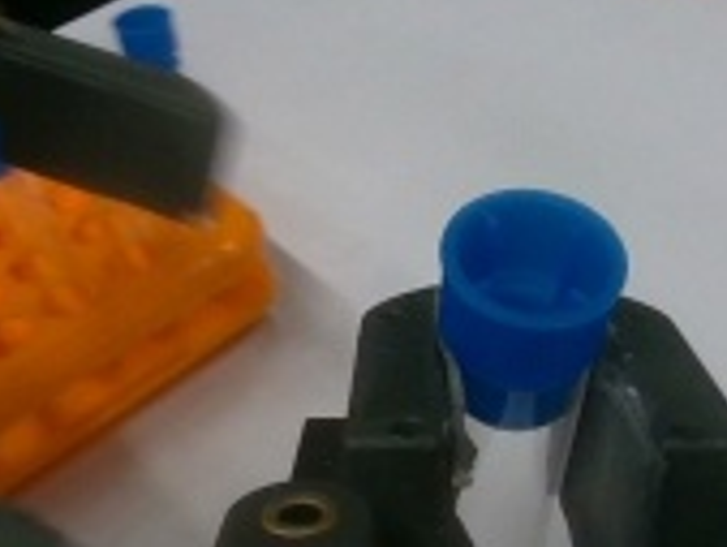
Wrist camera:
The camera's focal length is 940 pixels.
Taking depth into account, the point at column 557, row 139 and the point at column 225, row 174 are 138mm apart.
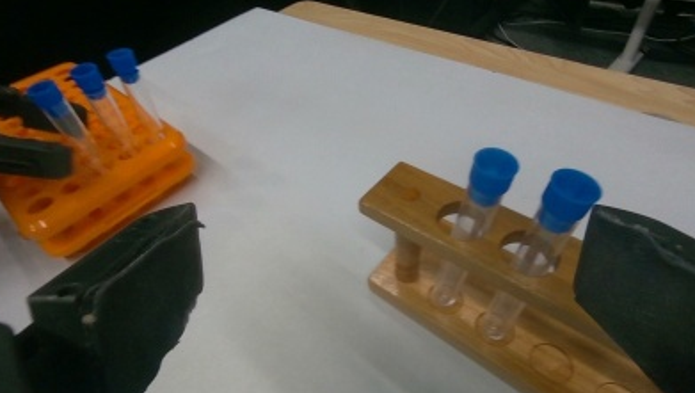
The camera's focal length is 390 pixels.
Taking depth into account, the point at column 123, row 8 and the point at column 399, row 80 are 815mm apart.
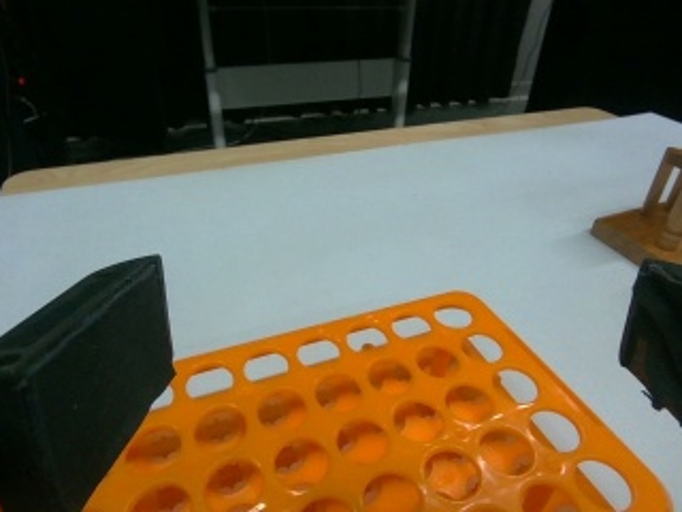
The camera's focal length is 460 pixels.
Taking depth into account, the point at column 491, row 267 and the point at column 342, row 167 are 195mm apart.
